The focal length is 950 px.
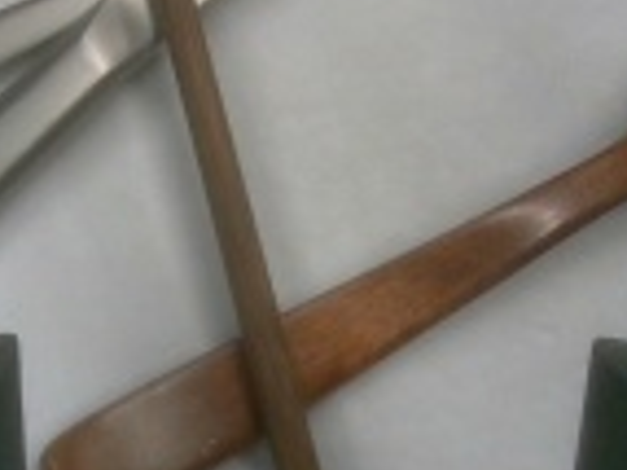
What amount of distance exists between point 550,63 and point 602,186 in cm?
2.7

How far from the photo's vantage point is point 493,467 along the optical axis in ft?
0.485

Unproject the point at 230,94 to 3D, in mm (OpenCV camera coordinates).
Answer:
(-14, -22, 155)

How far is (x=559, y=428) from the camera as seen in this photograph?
0.496 feet

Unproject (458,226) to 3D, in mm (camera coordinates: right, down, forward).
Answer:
(23, -1, 157)

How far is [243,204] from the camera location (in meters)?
0.145

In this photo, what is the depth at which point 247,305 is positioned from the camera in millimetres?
140

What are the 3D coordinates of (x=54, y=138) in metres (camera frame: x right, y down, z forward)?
(-0.039, -0.014, 0.142)

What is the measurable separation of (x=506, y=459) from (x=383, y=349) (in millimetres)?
27

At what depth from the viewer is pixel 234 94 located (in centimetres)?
15.5

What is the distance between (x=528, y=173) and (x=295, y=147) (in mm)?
38

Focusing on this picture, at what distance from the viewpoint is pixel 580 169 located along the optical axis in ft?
0.496

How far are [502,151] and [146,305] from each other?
0.207ft

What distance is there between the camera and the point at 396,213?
155 mm

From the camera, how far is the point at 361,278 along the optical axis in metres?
0.145

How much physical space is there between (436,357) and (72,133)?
6.7cm

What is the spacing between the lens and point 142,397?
13.5 centimetres

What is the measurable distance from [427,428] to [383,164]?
0.139 feet
